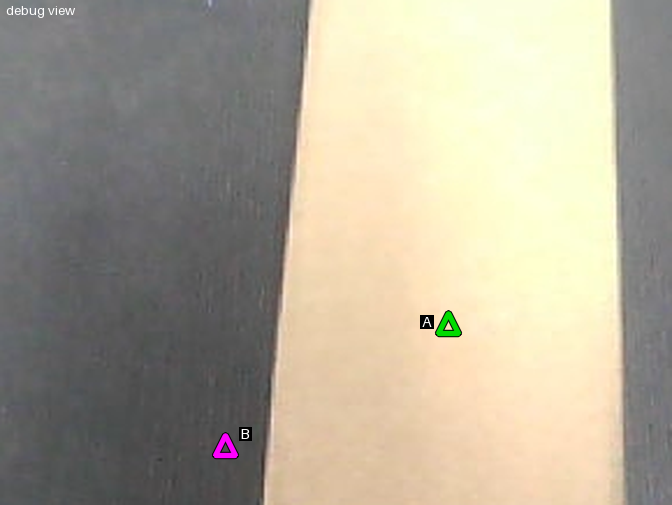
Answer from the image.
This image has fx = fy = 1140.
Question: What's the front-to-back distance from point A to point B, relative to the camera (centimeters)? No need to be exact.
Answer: roughly 13 cm

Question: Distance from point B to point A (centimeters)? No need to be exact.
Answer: roughly 15 cm

